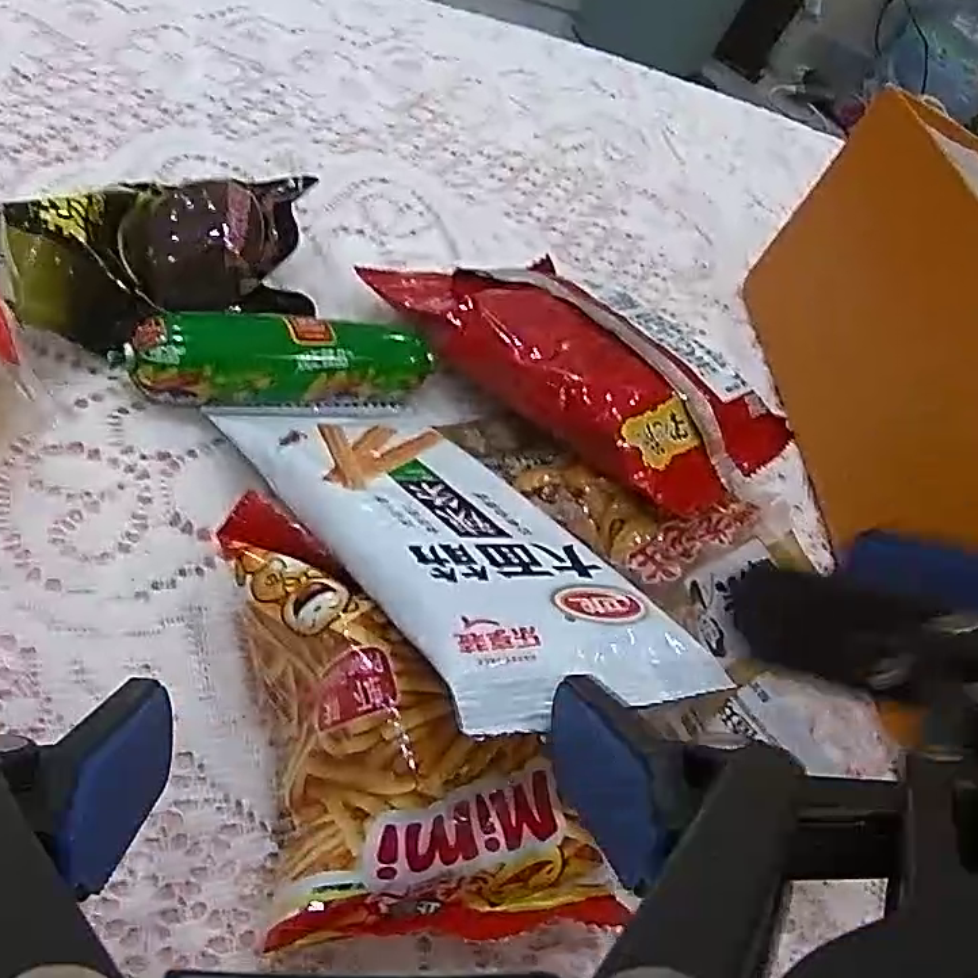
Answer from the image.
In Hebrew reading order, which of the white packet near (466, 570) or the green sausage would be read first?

The white packet

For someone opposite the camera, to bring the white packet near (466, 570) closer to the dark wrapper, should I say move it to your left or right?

Right

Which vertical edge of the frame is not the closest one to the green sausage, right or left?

Right

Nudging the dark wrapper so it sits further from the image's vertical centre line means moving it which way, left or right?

Left

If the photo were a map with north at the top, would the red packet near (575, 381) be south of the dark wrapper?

Yes

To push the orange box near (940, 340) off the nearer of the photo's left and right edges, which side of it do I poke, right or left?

Left

